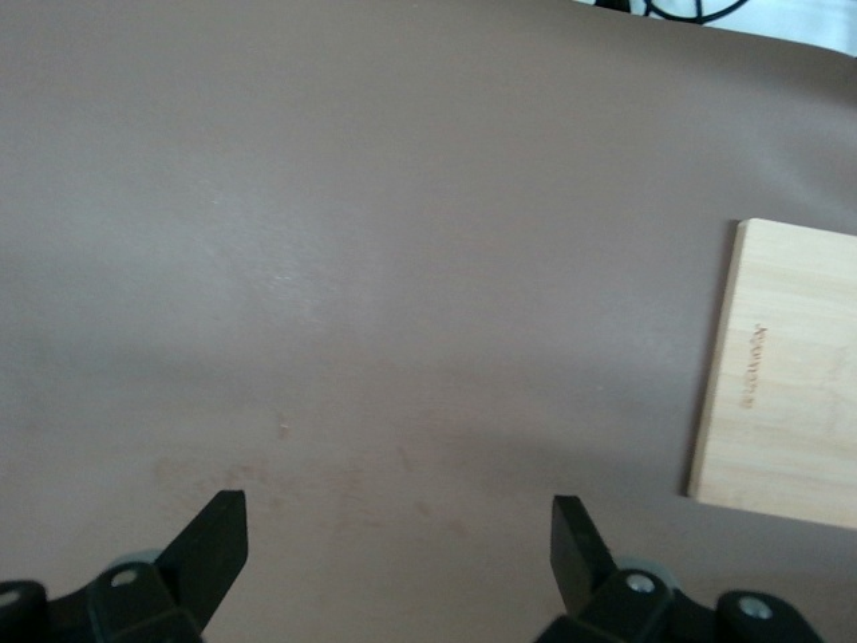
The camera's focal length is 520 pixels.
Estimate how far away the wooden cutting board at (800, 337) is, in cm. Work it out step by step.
Actual size ≈ 24.1 cm
Edge pixels: (771, 514), (818, 231)
Apparent size = √((818 - 771)² + (514 - 231)²) = 287 px
Depth = focal length · actual size / apparent size = 520 · 24.1 / 287 = 43.7 cm
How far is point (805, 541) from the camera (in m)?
0.445
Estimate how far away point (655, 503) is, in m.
0.443
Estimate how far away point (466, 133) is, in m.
0.433
